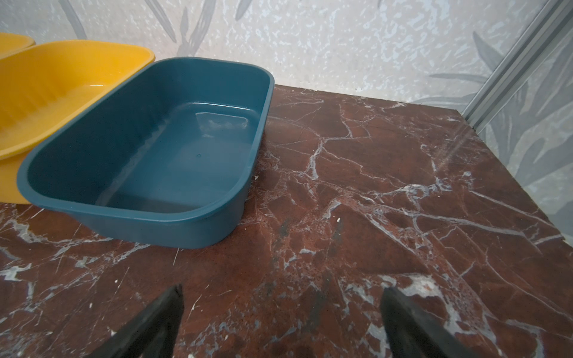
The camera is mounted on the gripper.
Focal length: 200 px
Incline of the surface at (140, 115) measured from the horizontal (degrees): 85
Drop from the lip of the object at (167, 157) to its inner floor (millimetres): 61
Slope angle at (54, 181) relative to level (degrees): 86
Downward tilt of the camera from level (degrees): 47
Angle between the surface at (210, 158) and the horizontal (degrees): 1
